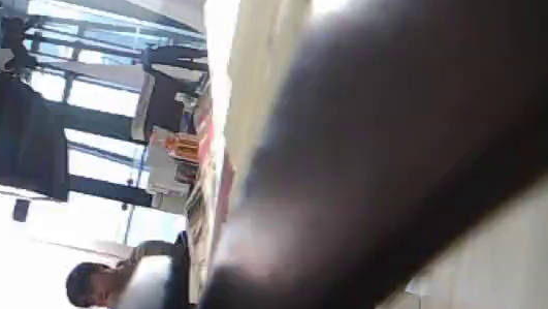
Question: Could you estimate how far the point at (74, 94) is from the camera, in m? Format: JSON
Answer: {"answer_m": 4.35}

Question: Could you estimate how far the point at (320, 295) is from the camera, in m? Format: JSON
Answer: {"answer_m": 0.07}

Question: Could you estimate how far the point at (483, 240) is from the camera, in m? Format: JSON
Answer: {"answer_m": 0.86}

